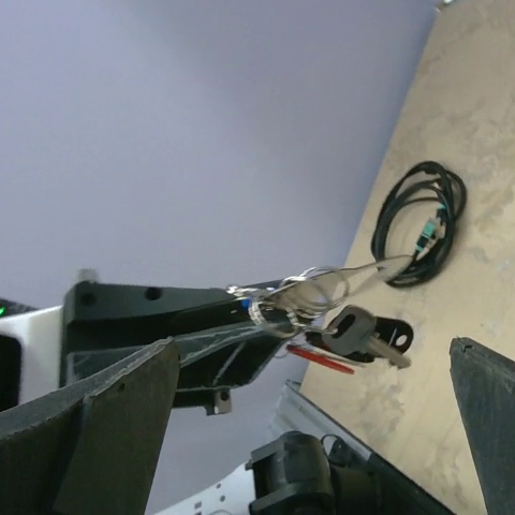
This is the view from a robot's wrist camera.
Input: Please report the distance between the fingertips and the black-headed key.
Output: Around 1.2 cm
